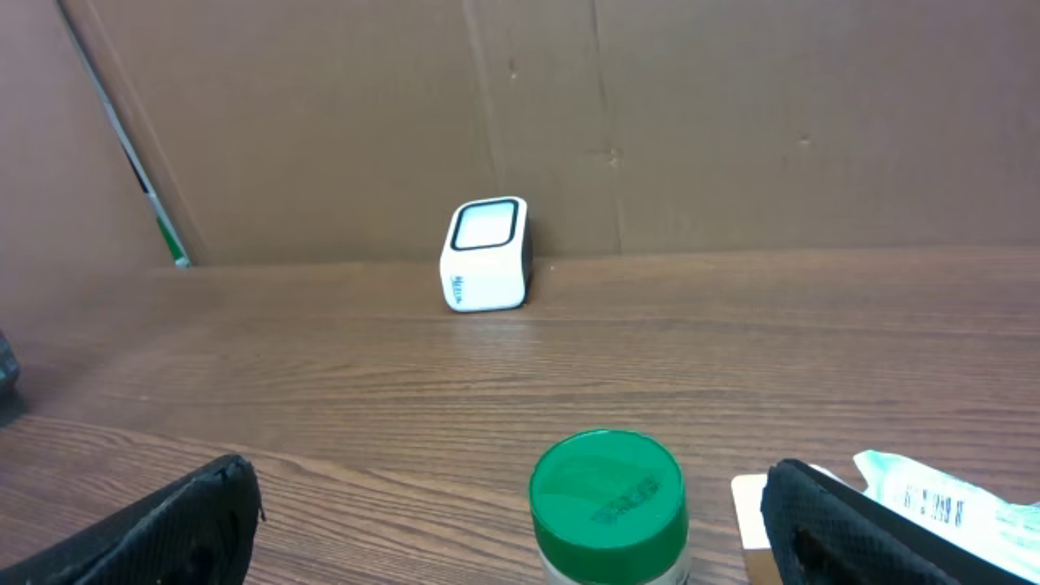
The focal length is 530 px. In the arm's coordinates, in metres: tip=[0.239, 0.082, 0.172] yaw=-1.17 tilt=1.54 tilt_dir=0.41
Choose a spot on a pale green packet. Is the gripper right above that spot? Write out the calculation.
Pale green packet: at (992, 527)
Going straight down, the gripper lands: below the image
Offset right in the image ≈ 0.166 m
Offset up in the image ≈ 0.075 m
Image right, in the arm's axes = (cos(yaw), sin(yaw)) = (cos(-1.17), sin(-1.17)) = (0.390, -0.921)
Image up, in the arm's axes = (-sin(yaw), cos(yaw)) = (0.921, 0.390)
Move = offset right × image right + offset up × image up = 0.166 × (0.390, -0.921) + 0.075 × (0.921, 0.390) = (0.134, -0.124) m
Goal = tip + move = (0.239, 0.082) + (0.134, -0.124) = (0.373, -0.042) m
Length of the move = √(0.134² + (-0.124)²) = 0.183 m
Lined up (within 0.02 m)? 0.183 ≥ 0.02, so no
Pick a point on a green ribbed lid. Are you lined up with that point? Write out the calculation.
Green ribbed lid: at (608, 489)
Going straight down, the gripper lands: below the image
Offset right in the image ≈ 0.019 m
Offset up in the image ≈ 0.090 m
Image right, in the arm's axes = (cos(yaw), sin(yaw)) = (cos(-1.17), sin(-1.17)) = (0.390, -0.921)
Image up, in the arm's axes = (-sin(yaw), cos(yaw)) = (0.921, 0.390)
Move = offset right × image right + offset up × image up = 0.019 × (0.390, -0.921) + 0.090 × (0.921, 0.390) = (0.090, 0.018) m
Goal = tip + move = (0.239, 0.082) + (0.090, 0.018) = (0.329, 0.100) m
Length of the move = √(0.090² + 0.018²) = 0.092 m
Lined up (within 0.02 m)? 0.092 ≥ 0.02, so no
